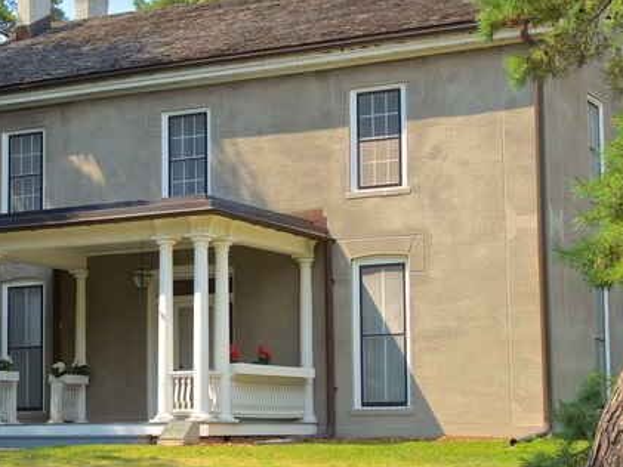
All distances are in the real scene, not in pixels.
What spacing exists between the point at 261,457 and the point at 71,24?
1278cm

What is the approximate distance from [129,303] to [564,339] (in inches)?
265

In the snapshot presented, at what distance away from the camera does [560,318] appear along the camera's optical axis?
64.0 ft

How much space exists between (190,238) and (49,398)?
188 inches

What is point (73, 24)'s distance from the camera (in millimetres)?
26039

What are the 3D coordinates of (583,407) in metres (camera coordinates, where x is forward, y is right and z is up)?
(9.18, 1.73, -1.11)

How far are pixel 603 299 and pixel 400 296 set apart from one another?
10.4ft

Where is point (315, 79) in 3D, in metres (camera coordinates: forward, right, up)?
(20.79, 0.06, 2.29)

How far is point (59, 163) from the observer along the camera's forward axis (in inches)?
888

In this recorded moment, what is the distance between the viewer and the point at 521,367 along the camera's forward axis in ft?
62.6

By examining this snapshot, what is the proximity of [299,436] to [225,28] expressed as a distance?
6777mm

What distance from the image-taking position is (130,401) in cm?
2169

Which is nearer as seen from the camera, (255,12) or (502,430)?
(502,430)

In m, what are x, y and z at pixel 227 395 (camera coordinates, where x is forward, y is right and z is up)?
(18.99, -1.15, -2.21)

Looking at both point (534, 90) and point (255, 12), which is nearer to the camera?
point (534, 90)

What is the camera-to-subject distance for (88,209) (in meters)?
19.5

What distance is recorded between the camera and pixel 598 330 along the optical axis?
822 inches

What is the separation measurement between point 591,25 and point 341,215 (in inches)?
470

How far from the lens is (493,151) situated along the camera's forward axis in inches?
773

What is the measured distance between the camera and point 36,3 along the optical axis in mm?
26912

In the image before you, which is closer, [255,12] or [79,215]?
[79,215]
